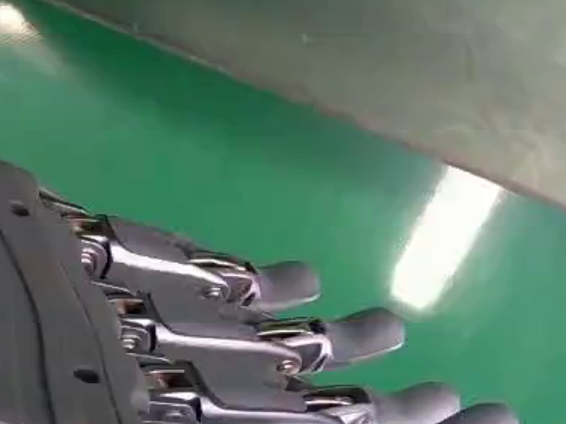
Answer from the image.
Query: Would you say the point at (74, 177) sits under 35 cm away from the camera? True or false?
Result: True
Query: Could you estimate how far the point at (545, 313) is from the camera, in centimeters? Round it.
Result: 32
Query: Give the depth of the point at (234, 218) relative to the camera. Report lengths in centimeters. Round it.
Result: 28
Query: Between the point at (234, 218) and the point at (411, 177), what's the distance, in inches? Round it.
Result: 3
